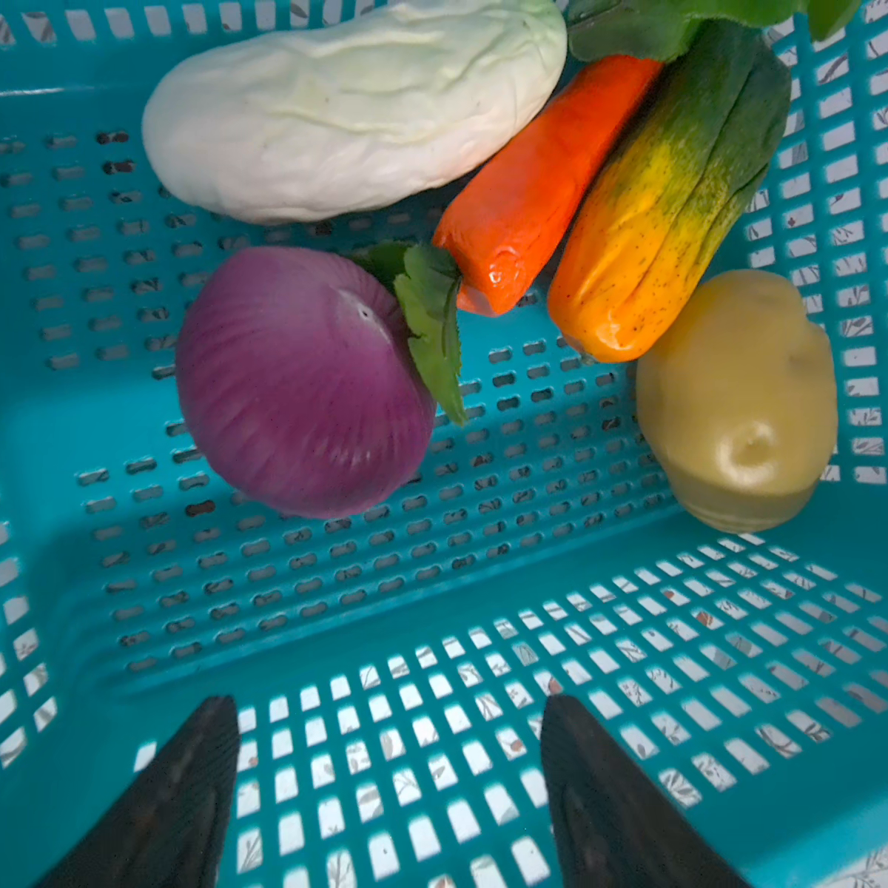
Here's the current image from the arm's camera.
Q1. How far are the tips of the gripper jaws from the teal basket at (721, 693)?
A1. 11.2 cm.

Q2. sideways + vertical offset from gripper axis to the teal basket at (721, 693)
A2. 9.9 cm right and 3.9 cm down.

